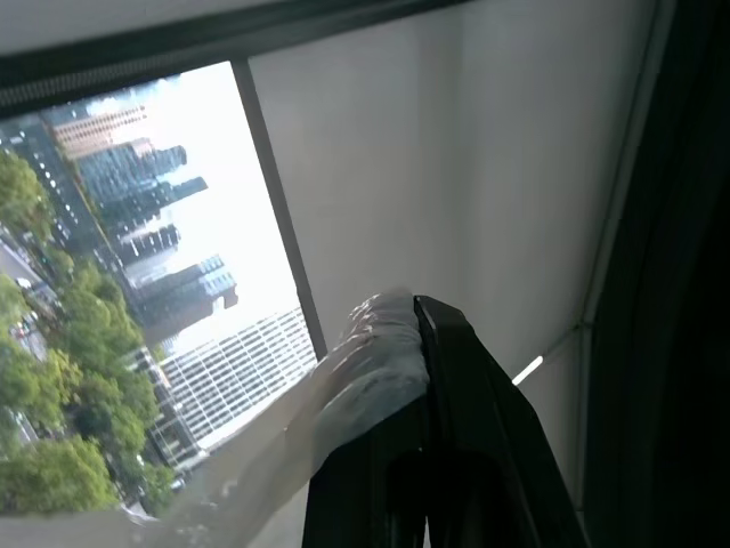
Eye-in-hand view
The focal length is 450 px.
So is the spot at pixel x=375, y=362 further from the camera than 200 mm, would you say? nope
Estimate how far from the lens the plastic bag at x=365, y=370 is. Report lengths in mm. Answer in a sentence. The depth of the plastic bag at x=365, y=370 is 75 mm.
